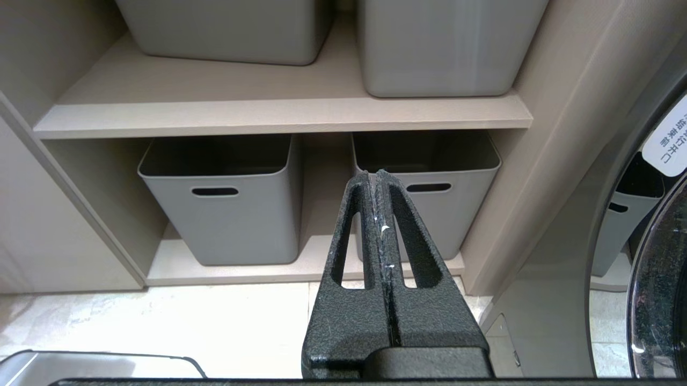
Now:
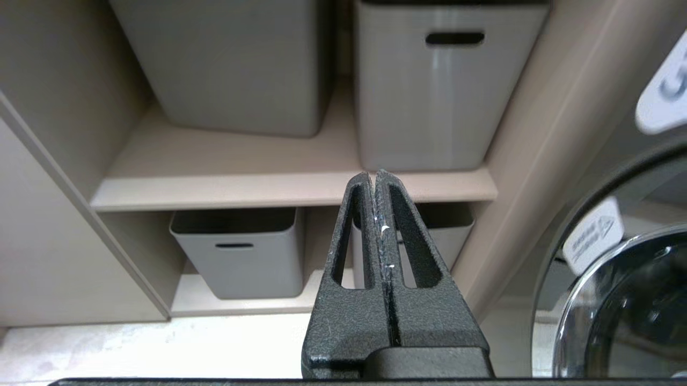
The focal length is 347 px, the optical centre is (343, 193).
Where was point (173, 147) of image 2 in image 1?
[142, 75]
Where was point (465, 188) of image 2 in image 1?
[493, 114]
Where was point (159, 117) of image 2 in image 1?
[129, 47]
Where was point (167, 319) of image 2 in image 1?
[143, 288]
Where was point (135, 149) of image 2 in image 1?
[96, 77]
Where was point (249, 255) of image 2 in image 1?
[234, 205]
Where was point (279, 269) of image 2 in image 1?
[270, 226]
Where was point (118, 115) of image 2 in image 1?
[75, 34]
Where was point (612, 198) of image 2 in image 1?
out of view
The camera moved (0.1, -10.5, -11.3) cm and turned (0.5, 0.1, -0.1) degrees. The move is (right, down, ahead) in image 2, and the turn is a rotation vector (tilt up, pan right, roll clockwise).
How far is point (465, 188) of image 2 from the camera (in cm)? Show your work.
Match in image 1: (493, 114)
Lens distortion: small
With the camera's turn undone = (493, 114) rotated by (-0.5, -0.1, 0.1) degrees = (492, 117)
Parallax in y = 117 - 188 = -71 px
Pixels from centre = 117 - 193 = -76 px
Depth = (focal length · move down - pixels from centre · move ahead) / parallax = (347 · (-10.5) - (-76) · (-11.3)) / (-71) = (-3643.5 - 858.8) / (-71) = -4502.3 / (-71) = 63.4 cm
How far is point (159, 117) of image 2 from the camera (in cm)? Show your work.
Match in image 1: (129, 47)
Lens distortion: small
With the camera's turn undone = (129, 47) rotated by (-0.5, -0.1, 0.1) degrees = (129, 50)
Parallax in y = 50 - 117 = -67 px
Pixels from centre = 50 - 193 = -143 px
Depth = (focal length · move down - pixels from centre · move ahead) / parallax = (347 · (-10.5) - (-143) · (-11.3)) / (-67) = (-3643.5 - 1615.9) / (-67) = -5259.4 / (-67) = 78.5 cm
